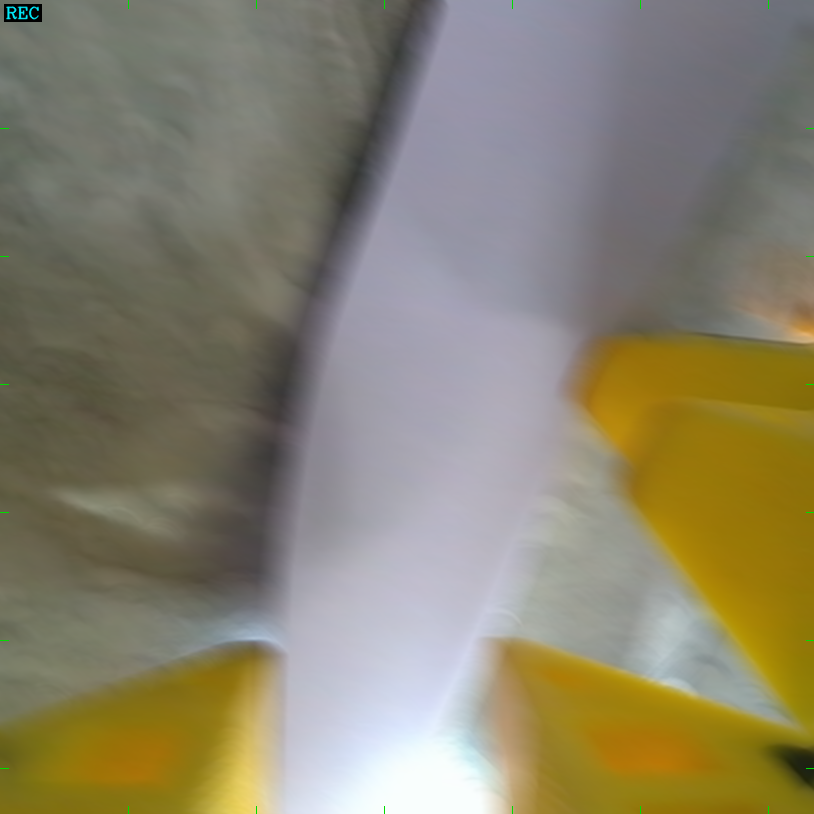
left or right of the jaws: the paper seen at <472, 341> right
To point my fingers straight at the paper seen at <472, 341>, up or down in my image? up
